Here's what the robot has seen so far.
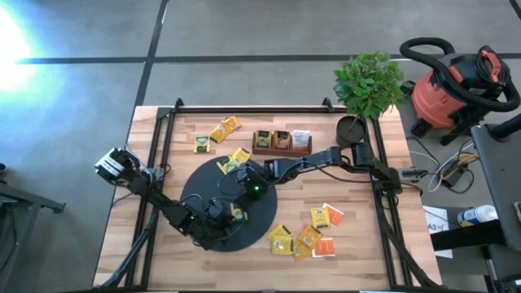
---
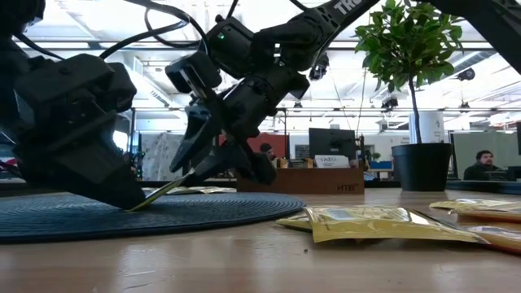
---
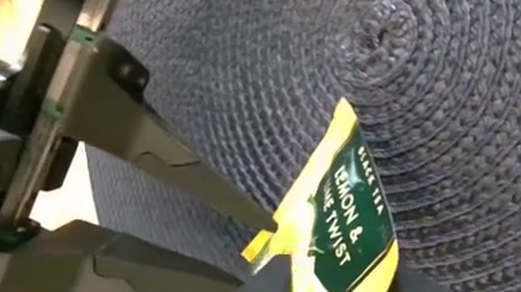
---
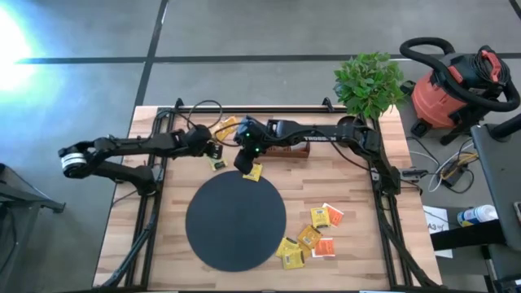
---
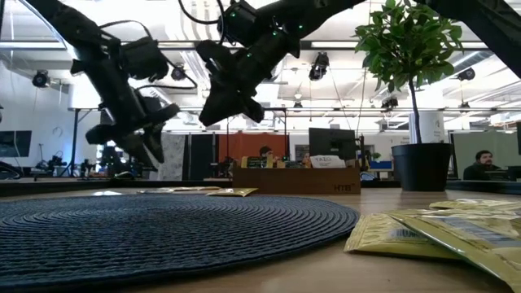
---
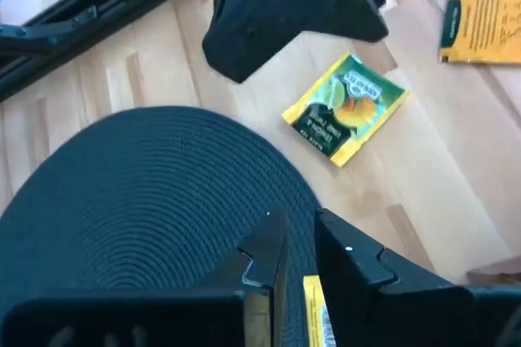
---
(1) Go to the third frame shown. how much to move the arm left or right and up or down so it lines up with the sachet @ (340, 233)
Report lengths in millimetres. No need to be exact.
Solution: 0 mm right; 12 mm up
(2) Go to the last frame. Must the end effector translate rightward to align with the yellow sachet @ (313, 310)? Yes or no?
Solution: Yes
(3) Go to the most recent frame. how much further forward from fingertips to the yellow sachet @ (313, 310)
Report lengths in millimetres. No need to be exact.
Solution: 66 mm
